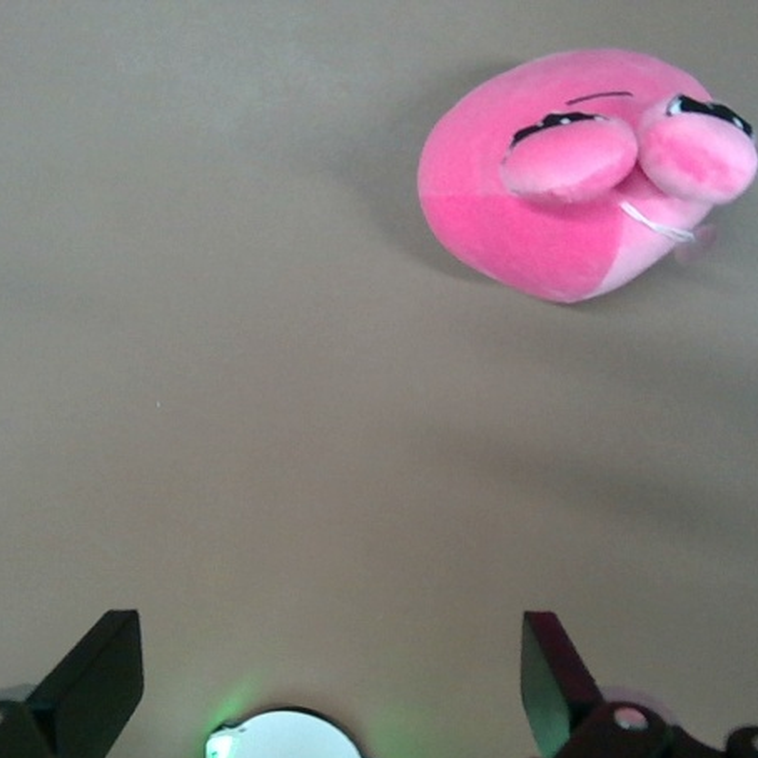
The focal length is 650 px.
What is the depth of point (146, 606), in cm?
63.6
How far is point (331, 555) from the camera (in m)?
0.589
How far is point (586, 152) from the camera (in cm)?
28.1
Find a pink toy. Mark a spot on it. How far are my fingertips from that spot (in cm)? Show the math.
Where the fingertips would meet: at (333, 652), depth ≈ 16.4 cm
Pink toy: at (581, 162), depth ≈ 28.2 cm
Forward = object depth − fingertip depth = 28.2 − 16.4 = 11.8 cm
Right of the fingertips ≈ 10.1 cm
Down from the fingertips ≈ -16.9 cm
Straight-line distance = √(forward² + right² + down²) = √(11.8² + 10.1² + (-16.9)²) = 23.0 cm
